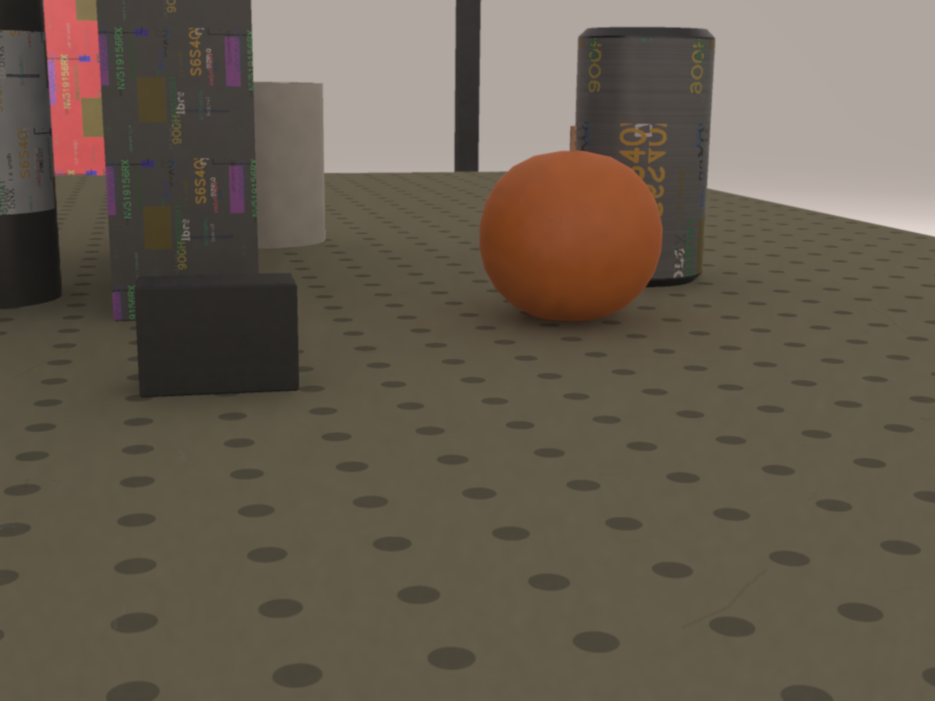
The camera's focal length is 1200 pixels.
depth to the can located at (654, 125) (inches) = 22.1
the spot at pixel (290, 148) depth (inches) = 27.1
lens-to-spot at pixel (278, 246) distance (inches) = 27.5
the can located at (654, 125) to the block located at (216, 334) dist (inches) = 10.6
